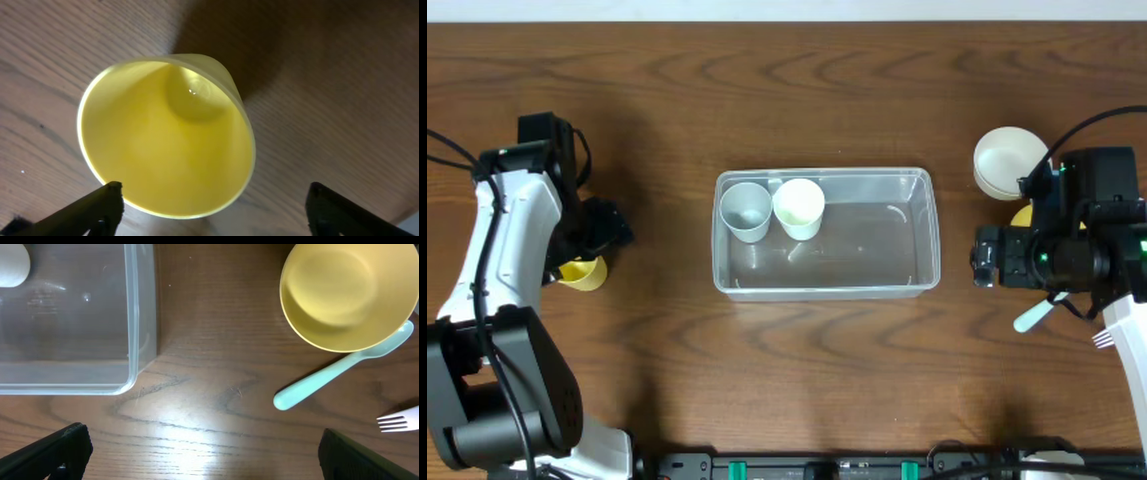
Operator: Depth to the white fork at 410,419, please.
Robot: 26.7 cm
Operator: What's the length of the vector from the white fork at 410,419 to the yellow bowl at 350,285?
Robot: 15.9 cm
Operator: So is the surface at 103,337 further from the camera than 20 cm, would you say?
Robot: Yes
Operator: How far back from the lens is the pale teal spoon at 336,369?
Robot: 26.8 cm
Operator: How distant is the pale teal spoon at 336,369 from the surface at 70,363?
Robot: 31.8 cm
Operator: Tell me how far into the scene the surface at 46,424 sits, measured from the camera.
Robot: 31.4 cm
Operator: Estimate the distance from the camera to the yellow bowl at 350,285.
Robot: 25.5 cm
